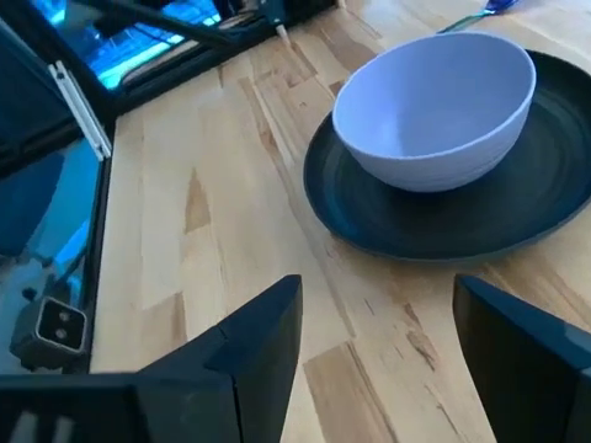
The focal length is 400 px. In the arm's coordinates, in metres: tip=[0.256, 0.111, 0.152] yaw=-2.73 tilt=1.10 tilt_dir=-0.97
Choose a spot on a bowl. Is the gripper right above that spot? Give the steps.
Bowl: at (436, 105)
Where the gripper would land: (468, 435)
Offset right in the picture ~ 0.028 m (as if seen from straight overhead; perspective puts the point's pixel left of the landing spot)
Offset up in the picture ~ 0.266 m
Picture right, in the arm's axes = (cos(yaw), sin(yaw)) = (cos(-2.73), sin(-2.73)) = (-0.916, -0.400)
Picture up, in the arm's axes = (-sin(yaw), cos(yaw)) = (0.400, -0.916)
Move = offset right * picture right + offset up * picture up = 0.028 * (-0.916, -0.400) + 0.266 * (0.400, -0.916) = (0.081, -0.255) m
New position = tip + move = (0.256, 0.111) + (0.081, -0.255) = (0.337, -0.144) m
Length of the move = sqrt(0.081**2 + (-0.255)**2) = 0.268 m
Lined up (within 0.02 m)? 0.268 >= 0.02, so no
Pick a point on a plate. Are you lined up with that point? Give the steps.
Plate: at (559, 160)
Where the gripper would land: (468, 435)
Offset right in the picture ~ 0.109 m
Offset up in the picture ~ 0.188 m
Picture right, in the arm's axes = (cos(yaw), sin(yaw)) = (cos(-2.73), sin(-2.73)) = (-0.916, -0.400)
Picture up, in the arm's axes = (-sin(yaw), cos(yaw)) = (0.400, -0.916)
Move = offset right * picture right + offset up * picture up = 0.109 * (-0.916, -0.400) + 0.188 * (0.400, -0.916) = (-0.025, -0.216) m
New position = tip + move = (0.256, 0.111) + (-0.025, -0.216) = (0.231, -0.105) m
Length of the move = sqrt((-0.025)**2 + (-0.216)**2) = 0.217 m
Lined up (within 0.02 m)? 0.217 >= 0.02, so no
